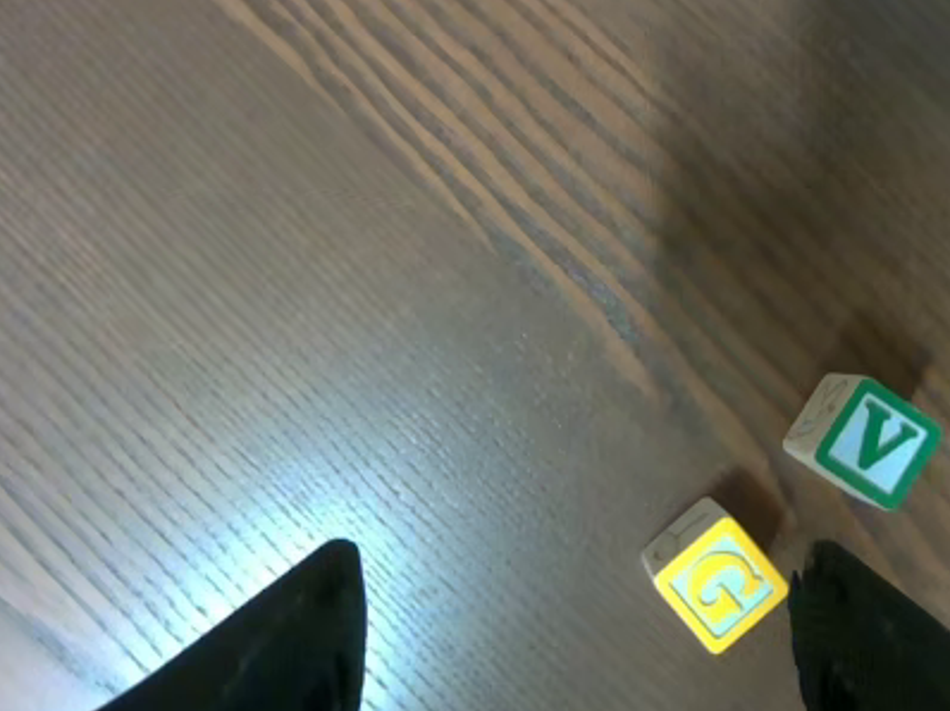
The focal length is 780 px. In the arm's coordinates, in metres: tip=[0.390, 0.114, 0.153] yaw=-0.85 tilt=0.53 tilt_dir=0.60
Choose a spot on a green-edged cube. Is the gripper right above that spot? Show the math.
Green-edged cube: pixel (862, 435)
Going straight down, the gripper lands at: (535, 450)
Error right in the image ~ 0.096 m
Error up in the image ~ 0.008 m
Image right, in the arm's axes = (cos(yaw), sin(yaw)) = (cos(-0.85), sin(-0.85)) = (0.660, -0.751)
Image up, in the arm's axes = (-sin(yaw), cos(yaw)) = (0.751, 0.660)
Move = error right * image right + error up * image up = 0.096 * (0.660, -0.751) + 0.008 * (0.751, 0.660) = (0.069, -0.067) m
New position = tip + move = (0.390, 0.114) + (0.069, -0.067) = (0.459, 0.047) m
Distance to move = sqrt(0.069**2 + (-0.067)**2) = 0.096 m
Lined up (within 0.02 m)? 0.096 >= 0.02, so no
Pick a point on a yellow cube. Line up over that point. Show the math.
Yellow cube: pixel (719, 583)
Going straight down, the gripper lands at: (535, 450)
Error right in the image ~ 0.053 m
Error up in the image ~ -0.036 m
Image right, in the arm's axes = (cos(yaw), sin(yaw)) = (cos(-0.85), sin(-0.85)) = (0.660, -0.751)
Image up, in the arm's axes = (-sin(yaw), cos(yaw)) = (0.751, 0.660)
Move = error right * image right + error up * image up = 0.053 * (0.660, -0.751) + (-0.036) * (0.751, 0.660) = (0.008, -0.064) m
New position = tip + move = (0.390, 0.114) + (0.008, -0.064) = (0.398, 0.050) m
Distance to move = sqrt(0.008**2 + (-0.064)**2) = 0.064 m
Lined up to begin with (within 0.02 m)? 0.064 >= 0.02, so no
